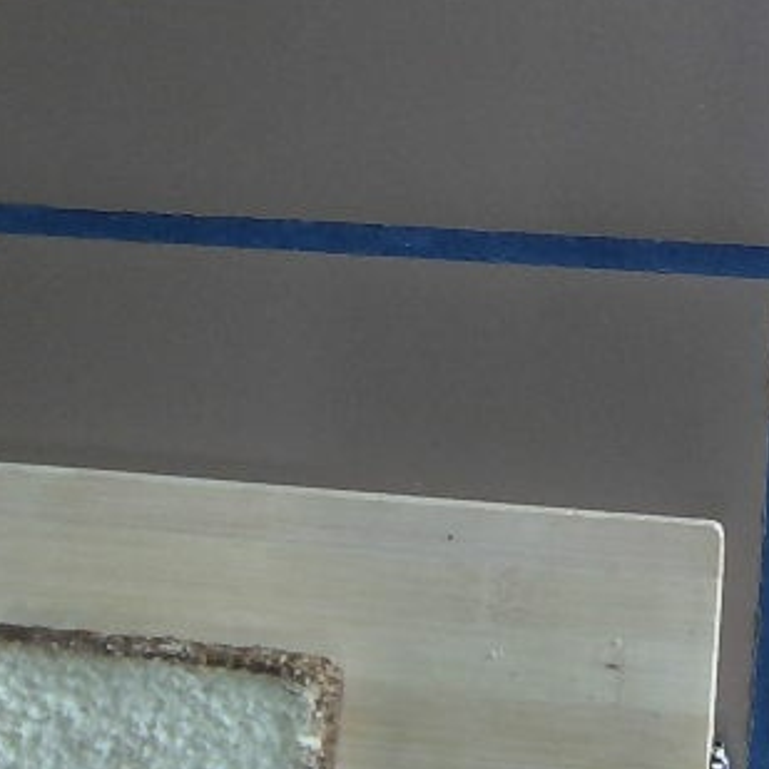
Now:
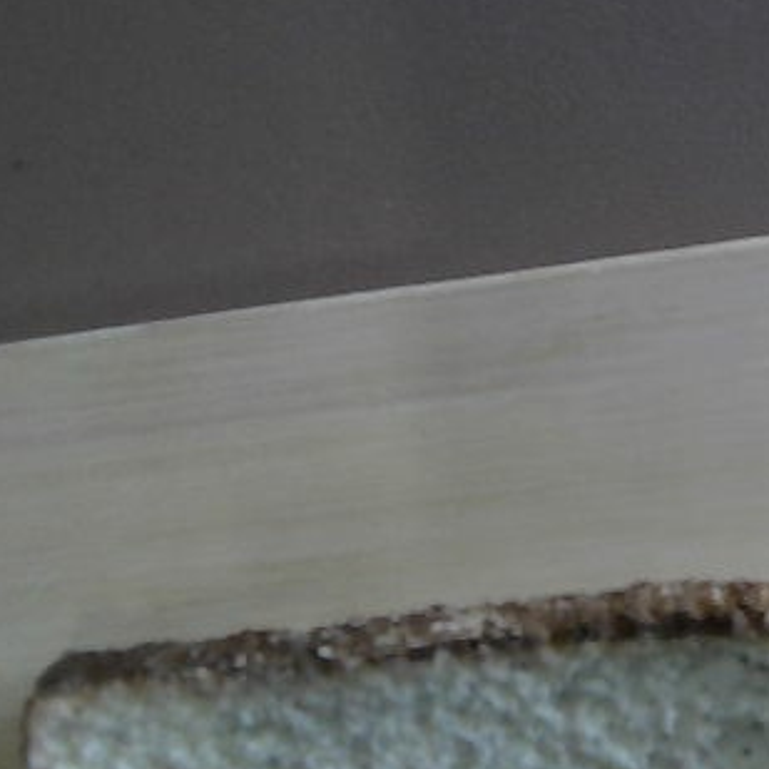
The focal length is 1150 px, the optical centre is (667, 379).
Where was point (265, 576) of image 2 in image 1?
[102, 599]
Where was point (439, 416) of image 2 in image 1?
[196, 543]
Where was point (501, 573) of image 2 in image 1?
[207, 621]
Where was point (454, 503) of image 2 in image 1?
[193, 584]
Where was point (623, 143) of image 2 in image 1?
[315, 430]
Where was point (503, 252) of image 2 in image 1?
[250, 469]
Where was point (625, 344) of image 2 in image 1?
[285, 529]
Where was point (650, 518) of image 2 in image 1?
[278, 610]
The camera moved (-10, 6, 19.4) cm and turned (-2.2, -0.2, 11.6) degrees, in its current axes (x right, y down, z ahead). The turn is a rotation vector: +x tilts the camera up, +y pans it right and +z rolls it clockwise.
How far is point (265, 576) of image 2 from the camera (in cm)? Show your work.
Same point in image 1: (102, 599)
Lens distortion: small
Corrected for the turn = (102, 599) rotated by (2.2, 0.2, -11.6) degrees = (162, 661)
Shift in x = 162 - 265 = -103 px
Pixels from centre = 162 - 667 = -505 px
Depth = (focal length × move right - pixels from centre × move ahead) / shift = (1150 × (-10) - (-505) × 19.4) / (-103) = (-11500 - (-9797)) / (-103) = -1703 / (-103) = 16.5 cm
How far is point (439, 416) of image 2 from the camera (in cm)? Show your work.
Same point in image 1: (196, 543)
Lens distortion: small
Corrected for the turn = (196, 543) rotated by (2.2, 0.2, -11.6) degrees = (241, 588)
Shift in x = 241 - 439 = -198 px
Pixels from centre = 241 - 667 = -426 px
Depth = (focal length × move right - pixels from centre × move ahead) / shift = (1150 × (-10) - (-426) × 19.4) / (-198) = (-11500 - (-8264.4)) / (-198) = -3235.6 / (-198) = 16.3 cm
